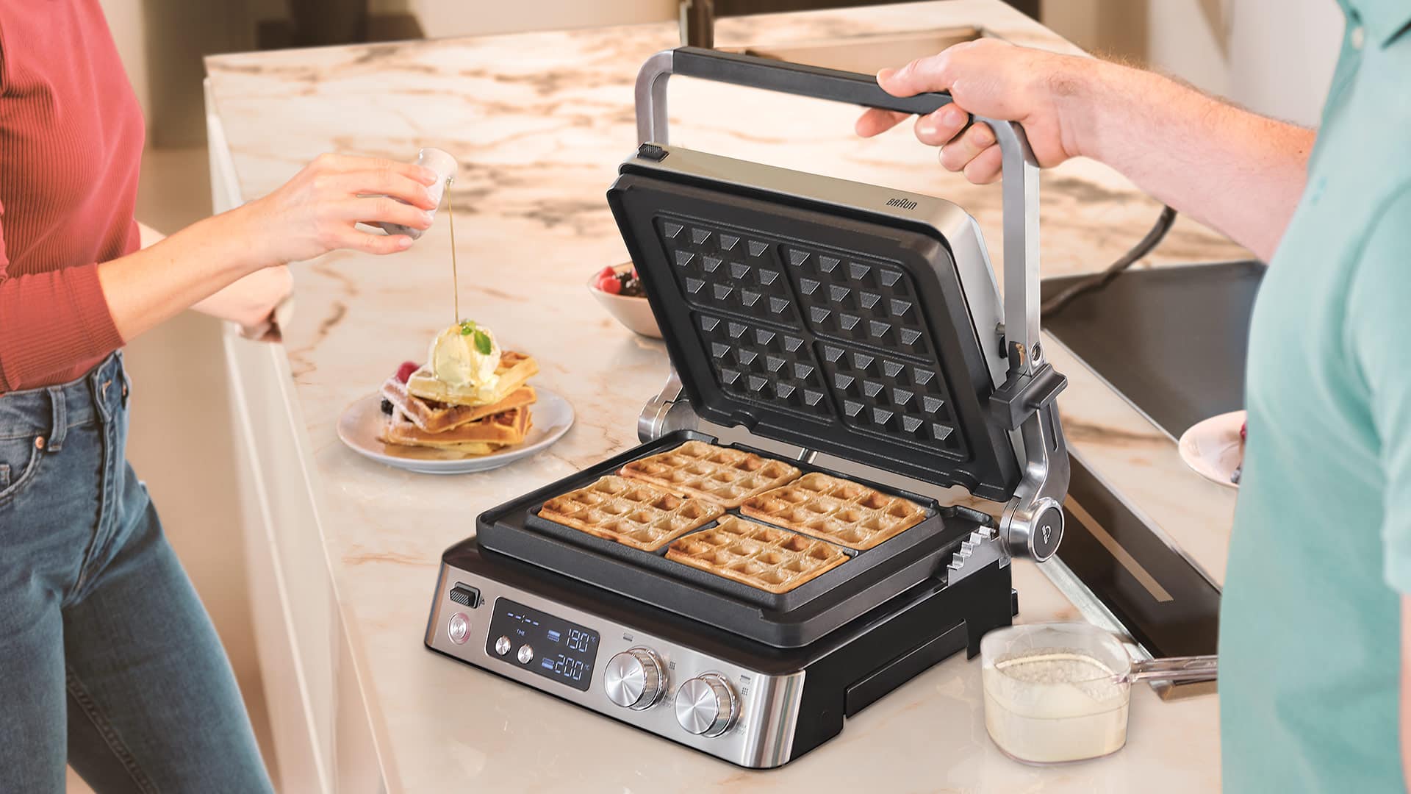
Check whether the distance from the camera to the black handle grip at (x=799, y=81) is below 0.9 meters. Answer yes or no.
no
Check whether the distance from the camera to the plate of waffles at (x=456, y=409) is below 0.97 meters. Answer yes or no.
no
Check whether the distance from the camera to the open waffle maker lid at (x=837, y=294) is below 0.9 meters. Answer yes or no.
no
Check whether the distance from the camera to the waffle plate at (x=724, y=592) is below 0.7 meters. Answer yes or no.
no
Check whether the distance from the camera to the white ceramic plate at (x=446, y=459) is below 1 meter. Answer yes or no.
no
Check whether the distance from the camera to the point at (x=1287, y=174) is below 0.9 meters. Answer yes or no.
no
